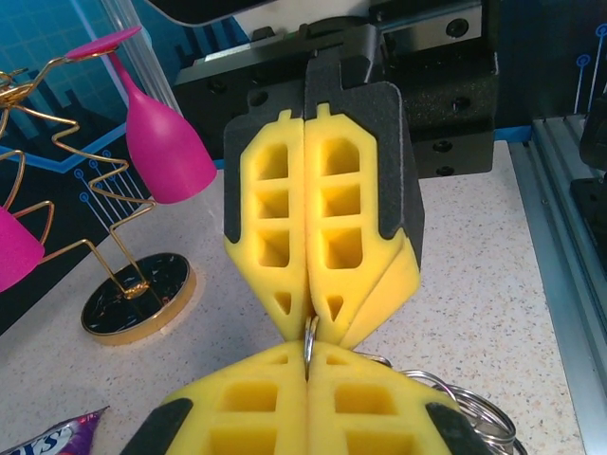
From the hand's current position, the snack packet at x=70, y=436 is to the left.
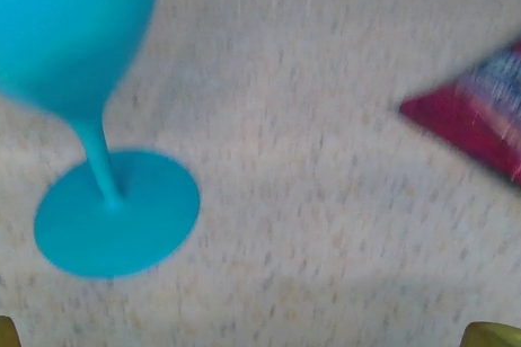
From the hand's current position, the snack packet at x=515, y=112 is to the right.
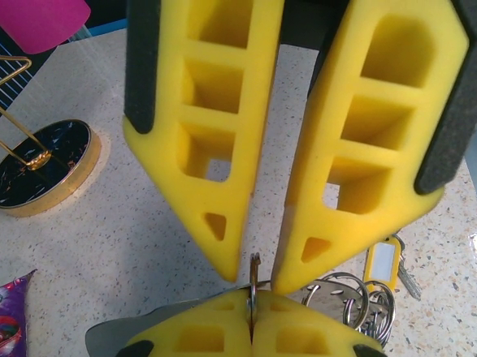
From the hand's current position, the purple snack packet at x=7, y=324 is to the left.
